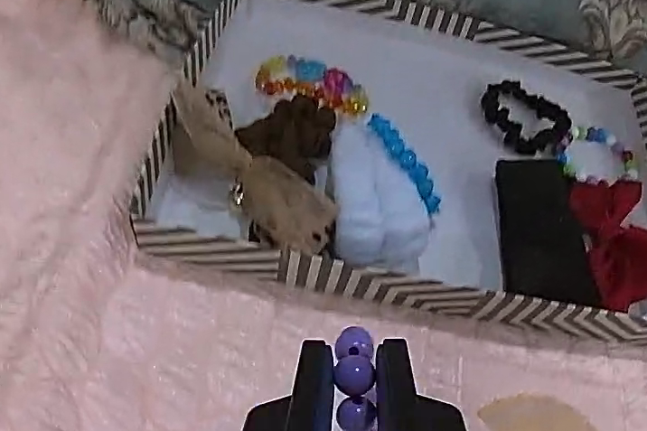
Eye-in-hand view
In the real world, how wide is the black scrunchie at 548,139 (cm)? Something like 6.6 cm.
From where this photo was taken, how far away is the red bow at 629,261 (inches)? Roughly 12.1 in.
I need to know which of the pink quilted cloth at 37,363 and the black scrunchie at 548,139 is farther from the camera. The black scrunchie lies farther out.
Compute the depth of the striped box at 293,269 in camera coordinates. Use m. The striped box at 293,269 sits about 0.269 m away.
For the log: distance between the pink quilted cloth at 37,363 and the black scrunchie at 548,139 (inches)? Around 13.4 in, point to point.
